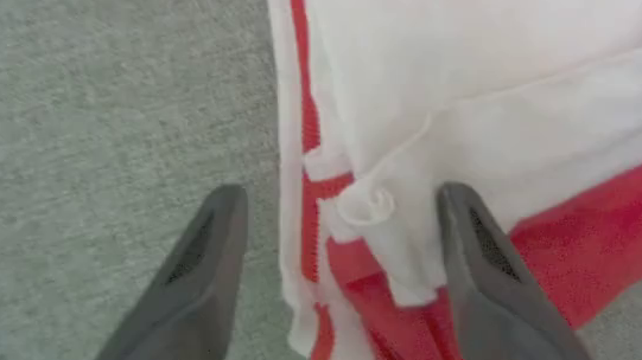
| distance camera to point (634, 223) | 125 mm |
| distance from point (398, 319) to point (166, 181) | 53 mm |
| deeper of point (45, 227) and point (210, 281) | point (45, 227) |
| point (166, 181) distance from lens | 117 mm |
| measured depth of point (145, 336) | 75 mm |
